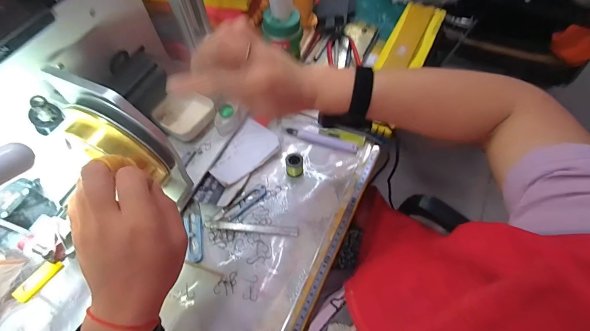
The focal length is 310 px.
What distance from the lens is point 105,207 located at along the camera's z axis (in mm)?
234

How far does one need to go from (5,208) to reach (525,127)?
56.9 cm

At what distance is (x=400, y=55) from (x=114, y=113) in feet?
1.59

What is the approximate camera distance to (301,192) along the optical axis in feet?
1.56

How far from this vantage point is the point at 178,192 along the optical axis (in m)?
0.43

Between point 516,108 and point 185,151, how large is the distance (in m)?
0.43

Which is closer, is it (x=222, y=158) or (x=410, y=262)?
(x=410, y=262)

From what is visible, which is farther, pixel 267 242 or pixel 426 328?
pixel 267 242

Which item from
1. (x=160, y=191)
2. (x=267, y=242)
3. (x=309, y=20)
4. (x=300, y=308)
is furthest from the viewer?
(x=309, y=20)

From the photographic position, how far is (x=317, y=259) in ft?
1.39

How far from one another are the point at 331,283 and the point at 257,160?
9.19 inches

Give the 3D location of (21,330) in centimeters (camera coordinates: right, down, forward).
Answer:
(-34.6, 20.9, 39.3)

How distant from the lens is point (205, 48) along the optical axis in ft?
0.93

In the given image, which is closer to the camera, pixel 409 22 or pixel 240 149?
pixel 240 149

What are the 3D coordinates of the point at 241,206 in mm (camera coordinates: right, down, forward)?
(-80, 62, 466)

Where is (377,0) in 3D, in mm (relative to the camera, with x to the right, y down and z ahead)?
(186, -374, 704)

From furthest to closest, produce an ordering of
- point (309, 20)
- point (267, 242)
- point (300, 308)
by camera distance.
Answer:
point (309, 20) > point (267, 242) > point (300, 308)

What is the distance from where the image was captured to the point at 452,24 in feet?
2.15

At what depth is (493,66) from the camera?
3.420 ft

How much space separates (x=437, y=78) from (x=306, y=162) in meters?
0.23

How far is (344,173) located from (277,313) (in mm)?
225

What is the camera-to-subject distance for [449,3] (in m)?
0.68

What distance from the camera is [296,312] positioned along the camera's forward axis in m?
0.39
